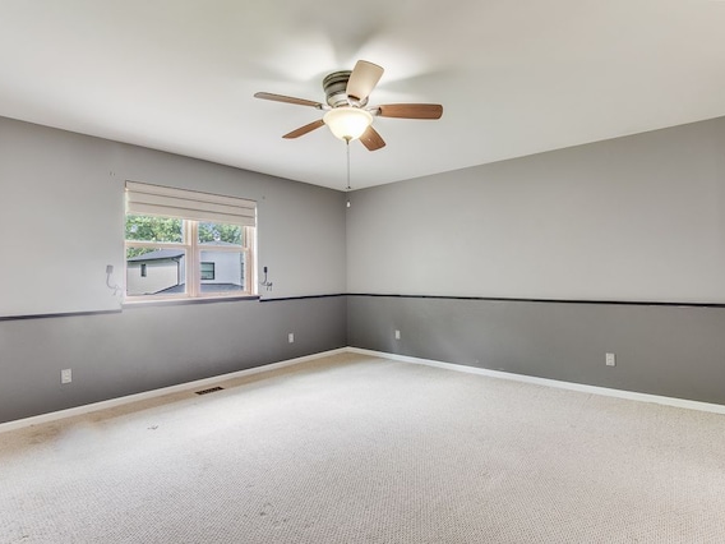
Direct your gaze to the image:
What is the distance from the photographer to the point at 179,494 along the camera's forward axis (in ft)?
6.81

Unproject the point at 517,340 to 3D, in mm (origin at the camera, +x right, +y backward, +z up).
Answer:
(1706, -4371, -754)

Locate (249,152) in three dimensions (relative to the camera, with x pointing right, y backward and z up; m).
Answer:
(-1.17, -3.99, 1.23)

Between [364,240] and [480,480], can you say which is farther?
[364,240]

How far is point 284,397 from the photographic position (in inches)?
146

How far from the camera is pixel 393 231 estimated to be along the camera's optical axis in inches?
215

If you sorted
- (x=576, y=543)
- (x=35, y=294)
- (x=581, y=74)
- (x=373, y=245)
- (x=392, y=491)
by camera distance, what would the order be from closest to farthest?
(x=576, y=543) < (x=392, y=491) < (x=581, y=74) < (x=35, y=294) < (x=373, y=245)

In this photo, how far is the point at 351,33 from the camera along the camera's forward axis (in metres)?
2.07

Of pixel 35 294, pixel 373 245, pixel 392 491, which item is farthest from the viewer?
pixel 373 245

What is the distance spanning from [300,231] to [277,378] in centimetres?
197

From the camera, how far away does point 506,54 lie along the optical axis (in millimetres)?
2302

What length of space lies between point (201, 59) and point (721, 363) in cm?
457

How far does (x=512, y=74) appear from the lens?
8.35 ft

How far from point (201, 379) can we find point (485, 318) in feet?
10.7

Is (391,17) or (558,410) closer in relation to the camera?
(391,17)

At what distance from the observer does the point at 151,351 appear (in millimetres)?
3796

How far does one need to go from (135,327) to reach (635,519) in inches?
156

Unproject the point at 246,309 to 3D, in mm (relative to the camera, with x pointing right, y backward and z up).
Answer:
(-1384, -4628, -449)

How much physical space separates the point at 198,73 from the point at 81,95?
95cm

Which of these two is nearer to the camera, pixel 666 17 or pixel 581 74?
pixel 666 17

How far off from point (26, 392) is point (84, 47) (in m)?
2.66

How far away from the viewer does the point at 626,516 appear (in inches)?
76.2

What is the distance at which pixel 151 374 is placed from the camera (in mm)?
3794
